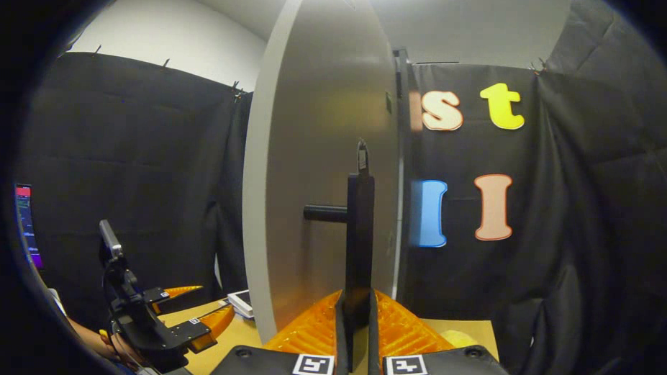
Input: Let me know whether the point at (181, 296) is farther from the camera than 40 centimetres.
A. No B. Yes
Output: B. Yes
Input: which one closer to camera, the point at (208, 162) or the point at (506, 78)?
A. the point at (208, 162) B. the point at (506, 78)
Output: B. the point at (506, 78)
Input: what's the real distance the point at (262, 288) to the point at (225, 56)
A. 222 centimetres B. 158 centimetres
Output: A. 222 centimetres
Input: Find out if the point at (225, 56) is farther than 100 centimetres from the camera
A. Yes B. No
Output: A. Yes
